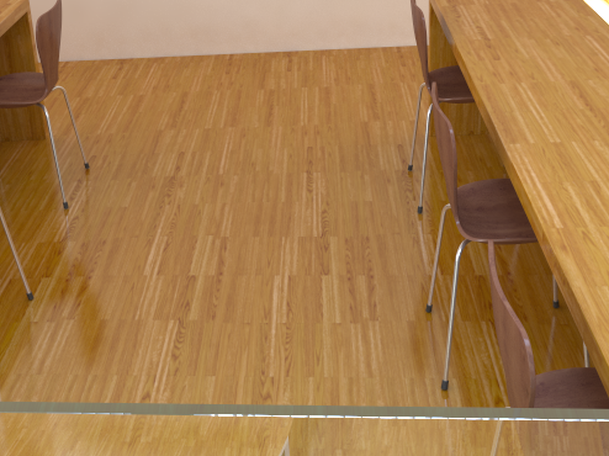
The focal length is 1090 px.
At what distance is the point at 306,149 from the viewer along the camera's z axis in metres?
4.42

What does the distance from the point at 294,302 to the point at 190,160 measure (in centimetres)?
131

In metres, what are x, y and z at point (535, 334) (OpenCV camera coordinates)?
(0.63, 0.29, 2.99)

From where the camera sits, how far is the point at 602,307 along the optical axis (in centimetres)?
187

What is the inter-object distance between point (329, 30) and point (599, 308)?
4125mm

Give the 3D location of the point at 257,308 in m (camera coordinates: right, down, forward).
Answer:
(-0.14, 0.24, 3.20)

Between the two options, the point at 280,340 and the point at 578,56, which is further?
the point at 578,56

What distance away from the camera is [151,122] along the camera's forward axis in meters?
4.83

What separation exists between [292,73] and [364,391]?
9.63 ft

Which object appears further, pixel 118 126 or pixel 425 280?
pixel 118 126

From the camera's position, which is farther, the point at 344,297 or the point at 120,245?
the point at 120,245

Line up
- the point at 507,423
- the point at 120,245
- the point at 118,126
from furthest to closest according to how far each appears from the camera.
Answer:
the point at 118,126 → the point at 120,245 → the point at 507,423

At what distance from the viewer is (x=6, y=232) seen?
10.4 ft

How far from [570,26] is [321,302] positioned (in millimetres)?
1276

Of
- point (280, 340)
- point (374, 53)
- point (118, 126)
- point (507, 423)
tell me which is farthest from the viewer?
point (374, 53)

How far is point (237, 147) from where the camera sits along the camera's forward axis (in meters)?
4.49

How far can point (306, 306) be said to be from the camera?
126 inches

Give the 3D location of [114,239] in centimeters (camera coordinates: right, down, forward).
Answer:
(-65, 4, 369)

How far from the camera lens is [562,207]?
226 centimetres

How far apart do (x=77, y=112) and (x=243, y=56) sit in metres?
1.13

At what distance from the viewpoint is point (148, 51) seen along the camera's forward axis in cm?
585

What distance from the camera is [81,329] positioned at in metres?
3.13

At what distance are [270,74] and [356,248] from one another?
2099 mm
